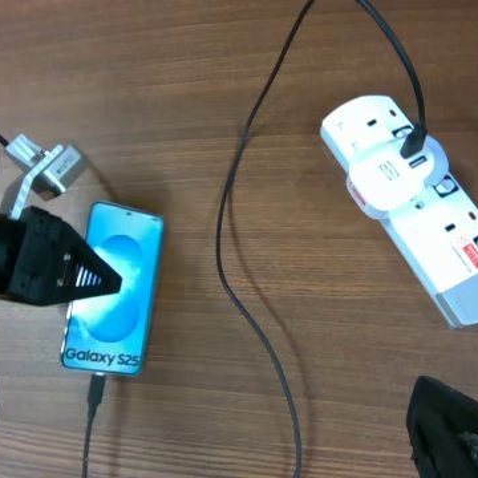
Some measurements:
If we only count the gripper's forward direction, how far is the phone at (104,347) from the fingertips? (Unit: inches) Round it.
9 in forward.
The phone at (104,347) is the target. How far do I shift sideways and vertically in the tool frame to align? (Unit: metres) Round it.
You'd move 0.08 m to the left and 0.16 m down.
